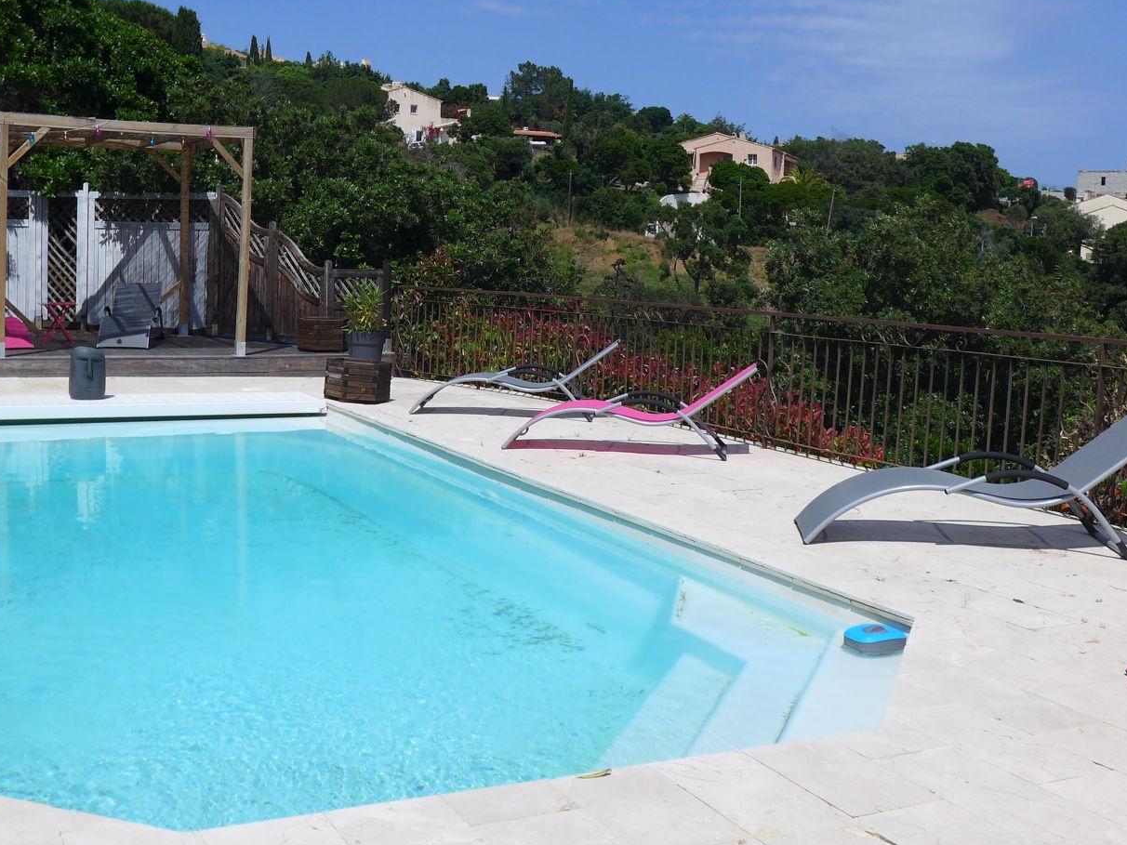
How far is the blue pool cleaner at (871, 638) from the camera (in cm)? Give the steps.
Edges: (843, 638), (907, 638)
Real span ≈ 25.8 cm
Apparent span = 907 - 843 = 64 px
Focal length ≈ 1260 px
Depth = focal length * real span / apparent span = 1260 * 25.8 / 64 = 507.9 cm
